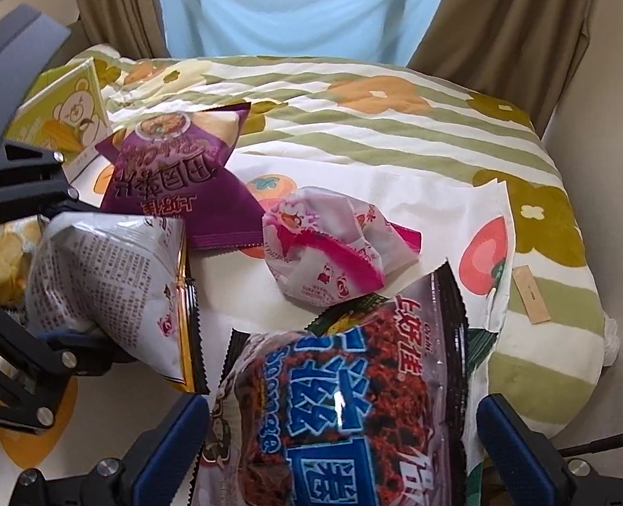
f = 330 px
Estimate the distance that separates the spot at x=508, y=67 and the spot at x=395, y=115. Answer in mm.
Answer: 646 millimeters
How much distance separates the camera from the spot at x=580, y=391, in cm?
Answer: 32.7 centimeters
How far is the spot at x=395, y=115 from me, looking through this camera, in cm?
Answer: 78.7 centimeters
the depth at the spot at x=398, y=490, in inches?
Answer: 2.6 inches
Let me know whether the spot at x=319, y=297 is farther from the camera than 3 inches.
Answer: yep
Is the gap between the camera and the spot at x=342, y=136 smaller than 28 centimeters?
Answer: nope
